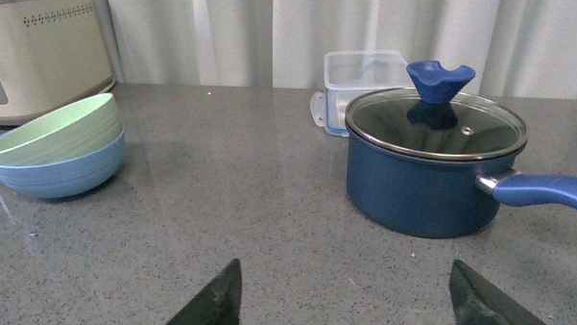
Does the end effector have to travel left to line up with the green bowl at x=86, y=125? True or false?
true
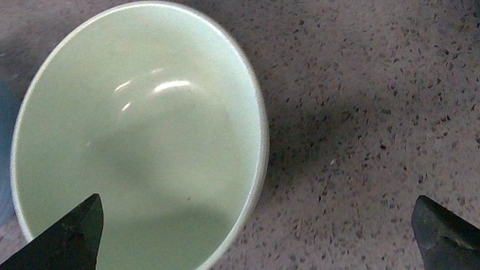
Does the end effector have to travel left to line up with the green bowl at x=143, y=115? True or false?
true
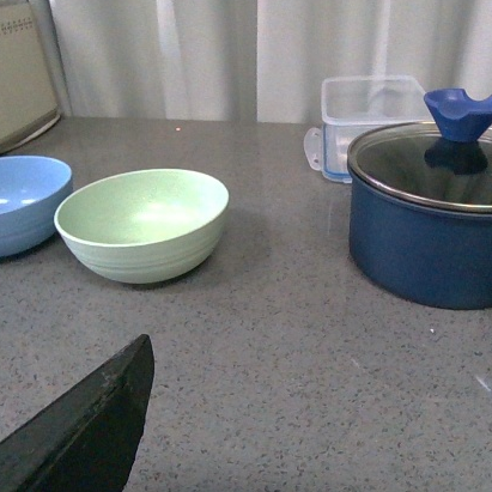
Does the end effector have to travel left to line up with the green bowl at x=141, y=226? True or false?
true
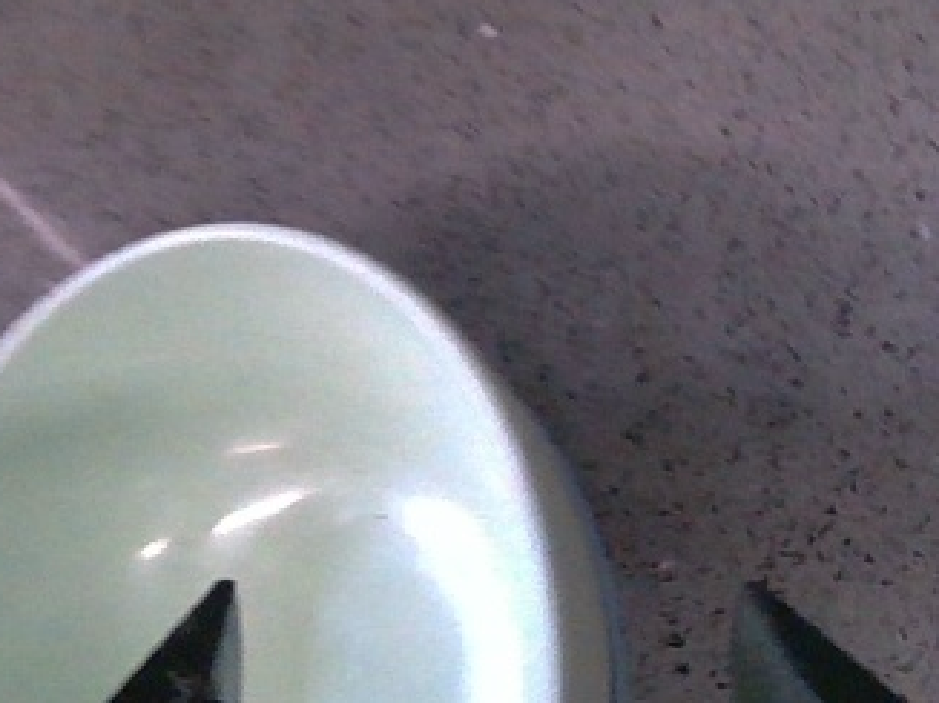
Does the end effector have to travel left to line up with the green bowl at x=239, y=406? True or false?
true
